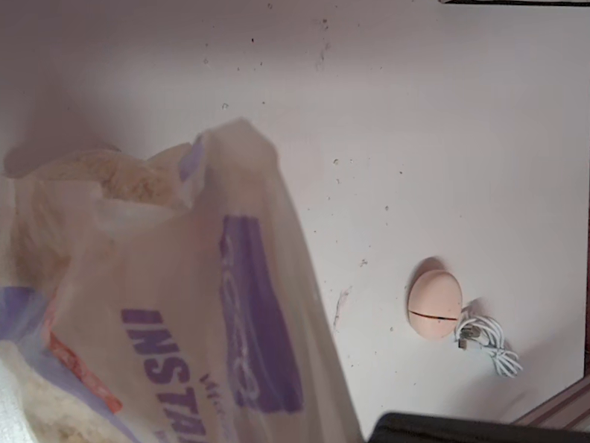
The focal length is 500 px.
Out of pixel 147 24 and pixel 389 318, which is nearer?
pixel 147 24

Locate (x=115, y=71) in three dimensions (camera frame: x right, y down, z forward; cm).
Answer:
(-8.6, -6.7, 25.5)

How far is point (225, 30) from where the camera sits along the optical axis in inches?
11.28

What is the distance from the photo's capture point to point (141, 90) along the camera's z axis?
0.262 meters

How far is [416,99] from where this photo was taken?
0.372 m

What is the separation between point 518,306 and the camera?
1.525 feet

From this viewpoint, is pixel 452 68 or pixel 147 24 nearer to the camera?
pixel 147 24

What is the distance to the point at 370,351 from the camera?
0.360 metres

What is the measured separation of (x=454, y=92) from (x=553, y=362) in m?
0.300

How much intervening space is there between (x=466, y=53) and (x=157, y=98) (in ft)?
0.835

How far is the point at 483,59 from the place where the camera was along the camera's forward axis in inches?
16.30

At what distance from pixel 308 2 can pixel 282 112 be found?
2.56 inches

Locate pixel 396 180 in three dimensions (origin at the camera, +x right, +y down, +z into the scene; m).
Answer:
(0.075, -0.027, 0.366)

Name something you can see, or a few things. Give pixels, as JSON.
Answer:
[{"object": "clear stand-up plastic pouch", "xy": [150, 365]}]

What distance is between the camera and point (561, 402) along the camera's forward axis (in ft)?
1.707

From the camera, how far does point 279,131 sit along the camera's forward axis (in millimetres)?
308

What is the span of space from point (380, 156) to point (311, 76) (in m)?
0.073

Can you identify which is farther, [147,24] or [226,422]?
[147,24]
